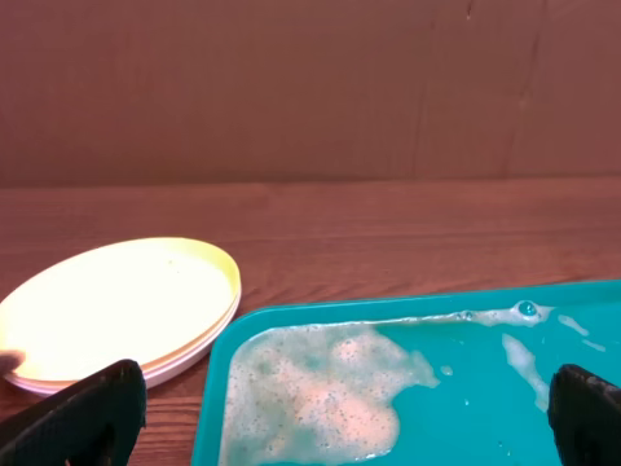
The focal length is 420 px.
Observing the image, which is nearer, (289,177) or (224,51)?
(224,51)

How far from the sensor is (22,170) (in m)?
0.634

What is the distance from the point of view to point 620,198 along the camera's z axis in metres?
0.548

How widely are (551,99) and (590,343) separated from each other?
1.257ft

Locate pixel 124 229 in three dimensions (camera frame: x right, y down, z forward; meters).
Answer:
(-0.215, -0.004, 0.512)

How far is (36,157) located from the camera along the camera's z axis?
621 millimetres

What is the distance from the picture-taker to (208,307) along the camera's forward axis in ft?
1.194

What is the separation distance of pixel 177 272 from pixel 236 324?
104mm

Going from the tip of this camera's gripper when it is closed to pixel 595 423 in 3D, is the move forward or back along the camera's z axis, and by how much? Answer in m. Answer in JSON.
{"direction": "back", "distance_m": 0.021}

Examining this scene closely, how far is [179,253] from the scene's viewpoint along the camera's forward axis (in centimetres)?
41.6

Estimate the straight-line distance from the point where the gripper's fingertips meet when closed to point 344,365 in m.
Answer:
0.226

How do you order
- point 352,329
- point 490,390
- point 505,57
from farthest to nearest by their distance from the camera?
point 505,57
point 352,329
point 490,390

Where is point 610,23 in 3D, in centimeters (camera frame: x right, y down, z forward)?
(38.8, -27.1, 50.5)

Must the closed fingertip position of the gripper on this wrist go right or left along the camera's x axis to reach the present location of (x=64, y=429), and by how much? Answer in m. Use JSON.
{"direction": "left", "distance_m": 0.049}

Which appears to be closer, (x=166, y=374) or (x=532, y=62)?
(x=166, y=374)

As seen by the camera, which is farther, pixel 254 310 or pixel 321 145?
pixel 321 145

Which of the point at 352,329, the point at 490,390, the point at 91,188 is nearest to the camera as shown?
the point at 490,390

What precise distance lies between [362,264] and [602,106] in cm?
44.1

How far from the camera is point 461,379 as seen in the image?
0.295m

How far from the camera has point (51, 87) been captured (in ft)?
1.865

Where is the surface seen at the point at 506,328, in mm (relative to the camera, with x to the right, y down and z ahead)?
(165, 80, 338)

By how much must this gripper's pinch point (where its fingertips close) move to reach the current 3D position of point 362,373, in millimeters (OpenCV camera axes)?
(30, 68, 208)

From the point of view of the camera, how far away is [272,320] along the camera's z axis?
34.6 centimetres

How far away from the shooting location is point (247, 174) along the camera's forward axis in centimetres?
62.7

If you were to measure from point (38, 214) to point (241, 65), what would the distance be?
12.43 inches

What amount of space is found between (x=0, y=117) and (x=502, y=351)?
671 mm

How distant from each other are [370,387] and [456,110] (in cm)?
42.3
